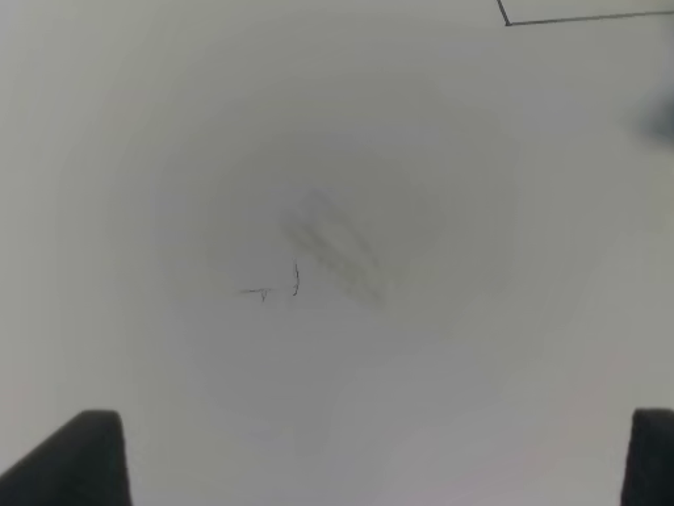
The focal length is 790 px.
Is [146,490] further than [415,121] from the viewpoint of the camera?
No

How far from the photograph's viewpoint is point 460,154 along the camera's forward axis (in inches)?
17.78

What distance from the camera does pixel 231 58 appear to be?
0.49 meters

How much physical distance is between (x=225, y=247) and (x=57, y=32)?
0.635ft

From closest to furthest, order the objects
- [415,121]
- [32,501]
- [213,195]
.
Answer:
[32,501] → [213,195] → [415,121]

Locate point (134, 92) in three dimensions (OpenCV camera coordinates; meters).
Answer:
(-0.118, -0.093, 0.469)

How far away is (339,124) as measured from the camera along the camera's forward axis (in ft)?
1.51

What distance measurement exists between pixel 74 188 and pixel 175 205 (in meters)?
0.05

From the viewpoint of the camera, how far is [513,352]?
15.00 inches

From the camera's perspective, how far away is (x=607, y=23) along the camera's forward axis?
0.52 metres

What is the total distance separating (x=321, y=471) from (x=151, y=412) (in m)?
0.08

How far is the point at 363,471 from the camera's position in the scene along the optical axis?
1.135 ft

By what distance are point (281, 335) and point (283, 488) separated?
0.238ft

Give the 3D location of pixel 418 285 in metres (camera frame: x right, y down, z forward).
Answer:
(0.041, 0.017, 0.401)

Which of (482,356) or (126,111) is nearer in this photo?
(482,356)

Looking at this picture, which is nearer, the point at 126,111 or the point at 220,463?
the point at 220,463

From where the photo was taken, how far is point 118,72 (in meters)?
0.48

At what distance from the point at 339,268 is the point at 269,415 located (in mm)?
85

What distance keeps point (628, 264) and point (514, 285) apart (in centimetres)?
6.3

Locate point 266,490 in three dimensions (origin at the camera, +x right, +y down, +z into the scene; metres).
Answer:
(-0.030, 0.100, 0.340)

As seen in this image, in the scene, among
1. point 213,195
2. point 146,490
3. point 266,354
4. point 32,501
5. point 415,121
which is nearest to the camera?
point 32,501

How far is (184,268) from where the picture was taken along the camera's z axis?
40.2cm

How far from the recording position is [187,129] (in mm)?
454
